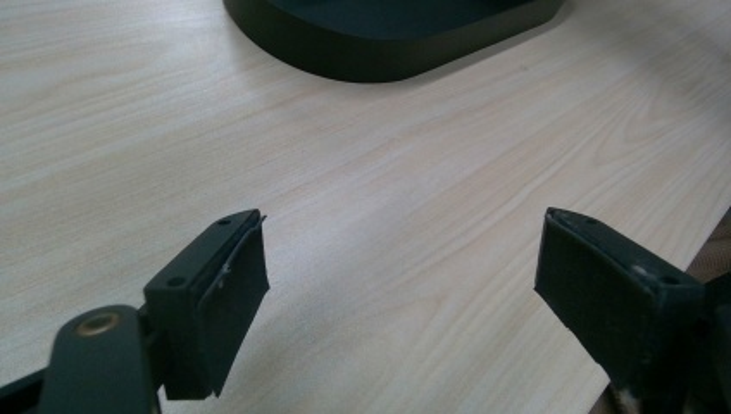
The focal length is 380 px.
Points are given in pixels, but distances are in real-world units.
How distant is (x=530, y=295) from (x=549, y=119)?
12.4 centimetres

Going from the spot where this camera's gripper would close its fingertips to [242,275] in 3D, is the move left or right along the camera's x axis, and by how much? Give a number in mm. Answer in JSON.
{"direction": "left", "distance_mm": 37}

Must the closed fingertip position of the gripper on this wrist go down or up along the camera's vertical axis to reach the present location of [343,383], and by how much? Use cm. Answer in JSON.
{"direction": "down", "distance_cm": 5.6}

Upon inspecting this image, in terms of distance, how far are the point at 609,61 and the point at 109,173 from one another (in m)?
0.341

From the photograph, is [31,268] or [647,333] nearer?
[647,333]

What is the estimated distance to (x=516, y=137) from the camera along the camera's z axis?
22.0 centimetres

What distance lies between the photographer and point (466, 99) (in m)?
0.226

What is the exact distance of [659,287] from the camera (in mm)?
63

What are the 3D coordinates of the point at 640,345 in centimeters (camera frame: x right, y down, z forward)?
(4.9, 2.5, 6.7)

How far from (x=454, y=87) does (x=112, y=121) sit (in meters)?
0.181

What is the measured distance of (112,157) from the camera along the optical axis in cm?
15.5

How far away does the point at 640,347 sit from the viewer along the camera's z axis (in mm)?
67

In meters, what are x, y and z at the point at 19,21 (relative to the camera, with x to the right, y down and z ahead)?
(-0.164, -0.088, 0.177)

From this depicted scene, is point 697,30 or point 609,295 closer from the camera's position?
point 609,295

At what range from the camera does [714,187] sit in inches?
9.51

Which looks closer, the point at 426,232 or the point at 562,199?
the point at 426,232

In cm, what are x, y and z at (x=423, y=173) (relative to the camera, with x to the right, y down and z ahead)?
(2.9, -1.7, 19.0)

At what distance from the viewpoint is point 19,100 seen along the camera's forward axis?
0.516ft

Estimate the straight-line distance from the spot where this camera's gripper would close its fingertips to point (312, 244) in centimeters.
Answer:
5.5

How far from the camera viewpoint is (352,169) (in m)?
0.181

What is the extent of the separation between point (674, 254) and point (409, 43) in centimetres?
18.4

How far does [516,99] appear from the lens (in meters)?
0.238

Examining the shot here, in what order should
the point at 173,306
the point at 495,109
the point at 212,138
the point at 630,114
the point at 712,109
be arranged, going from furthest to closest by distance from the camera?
the point at 712,109
the point at 630,114
the point at 495,109
the point at 212,138
the point at 173,306

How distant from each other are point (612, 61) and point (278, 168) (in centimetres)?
28.0

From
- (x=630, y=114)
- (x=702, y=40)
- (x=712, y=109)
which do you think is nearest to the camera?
(x=630, y=114)

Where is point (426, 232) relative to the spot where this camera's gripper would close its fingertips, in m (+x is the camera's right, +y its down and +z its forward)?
(0.019, 0.004, 0.060)

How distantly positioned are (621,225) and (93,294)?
24.9 centimetres
